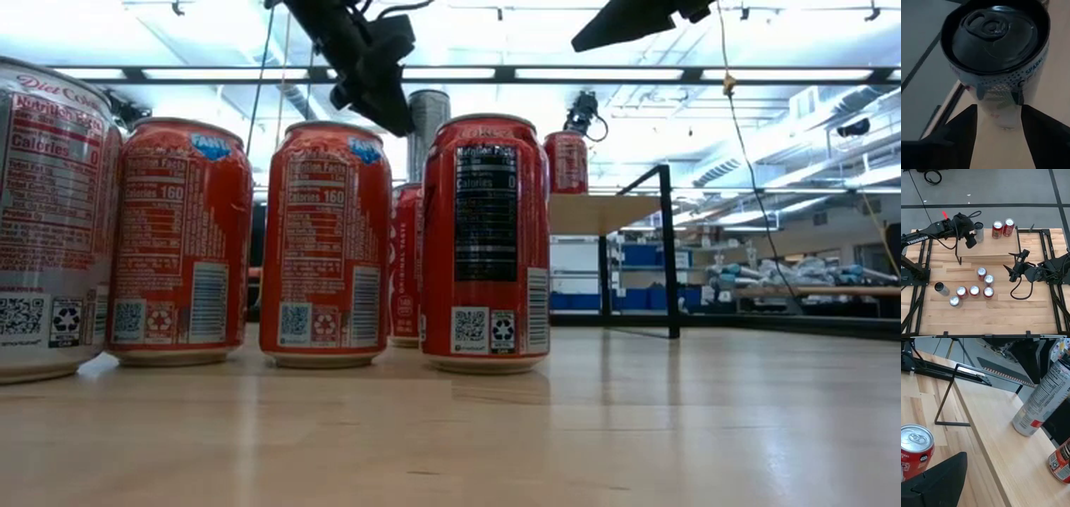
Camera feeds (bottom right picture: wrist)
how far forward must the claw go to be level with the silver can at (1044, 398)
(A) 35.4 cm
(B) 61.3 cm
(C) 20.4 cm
C

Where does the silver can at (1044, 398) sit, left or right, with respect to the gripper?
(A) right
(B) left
A

